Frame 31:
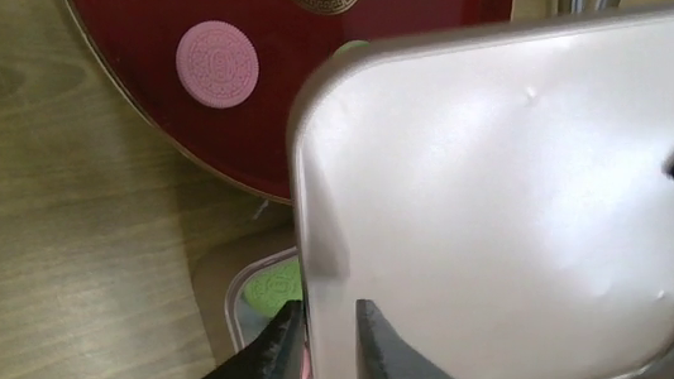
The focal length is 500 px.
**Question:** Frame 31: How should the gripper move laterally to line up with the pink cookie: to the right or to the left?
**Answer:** left

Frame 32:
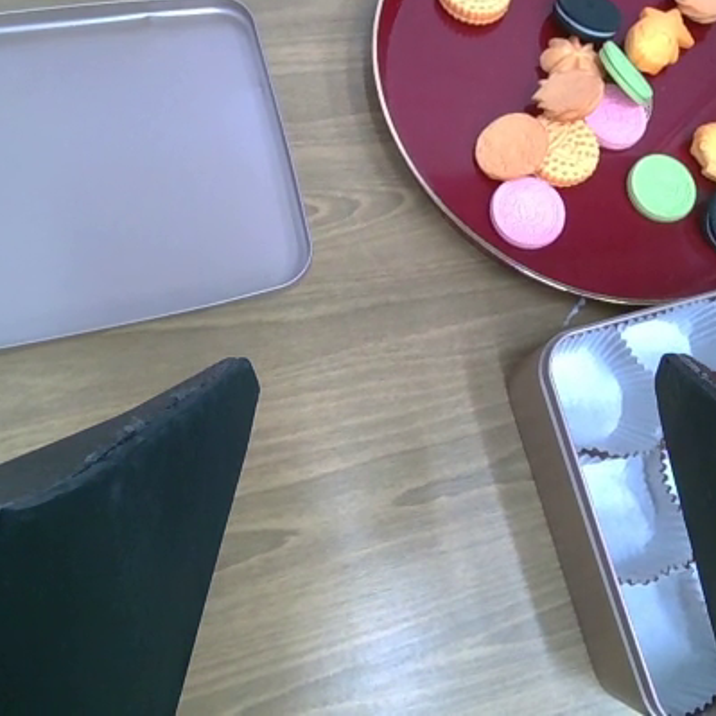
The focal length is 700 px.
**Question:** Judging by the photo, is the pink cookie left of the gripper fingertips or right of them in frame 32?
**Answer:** right

